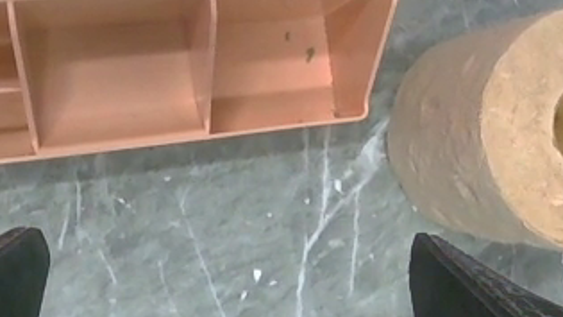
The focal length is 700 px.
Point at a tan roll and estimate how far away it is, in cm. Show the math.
Location: (542, 129)
Opposite edges: (533, 245), (549, 12)
Size in pixels = sqrt((549 - 533)^2 + (245 - 12)^2) = 234 px
Real size ≈ 10.3 cm
Depth = focal length * real size / size in pixels = 700 * 10.3 / 234 = 30.8 cm
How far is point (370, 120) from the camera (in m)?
0.400
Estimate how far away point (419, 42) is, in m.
0.408
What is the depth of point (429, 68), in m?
0.373
